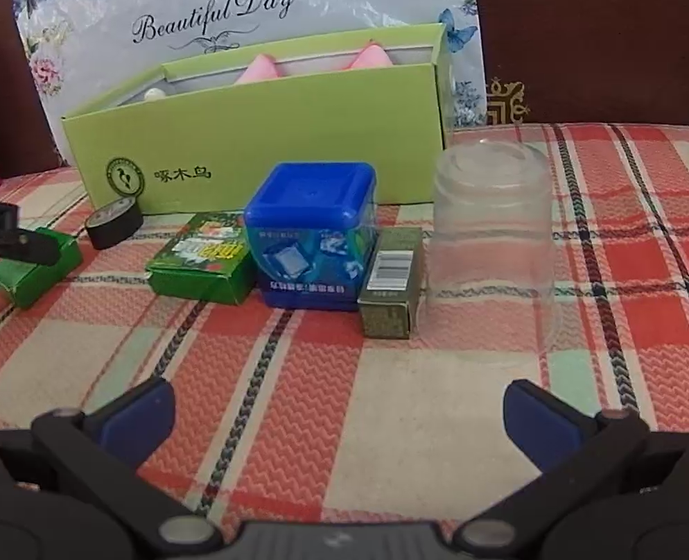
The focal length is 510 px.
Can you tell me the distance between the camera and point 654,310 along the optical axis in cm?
21.4

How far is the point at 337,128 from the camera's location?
29.9 cm

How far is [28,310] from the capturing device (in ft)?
0.972

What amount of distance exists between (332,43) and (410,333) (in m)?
0.296

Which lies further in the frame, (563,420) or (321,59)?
(321,59)

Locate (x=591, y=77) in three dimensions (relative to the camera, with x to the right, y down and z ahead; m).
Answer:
(0.216, -0.174, 0.387)

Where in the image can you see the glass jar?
(495, 224)

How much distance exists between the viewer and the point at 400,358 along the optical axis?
22.1cm

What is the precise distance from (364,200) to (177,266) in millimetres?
111

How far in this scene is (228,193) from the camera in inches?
13.61

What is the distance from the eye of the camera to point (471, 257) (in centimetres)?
20.3

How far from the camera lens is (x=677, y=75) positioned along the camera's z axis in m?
0.362

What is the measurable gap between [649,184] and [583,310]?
13.8 centimetres

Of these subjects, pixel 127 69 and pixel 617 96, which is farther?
pixel 127 69

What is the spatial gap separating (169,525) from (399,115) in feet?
0.873

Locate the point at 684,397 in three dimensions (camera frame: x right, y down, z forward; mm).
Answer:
(135, 48, 169)

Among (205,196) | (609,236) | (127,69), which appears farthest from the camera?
(127,69)

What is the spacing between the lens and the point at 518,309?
232 mm
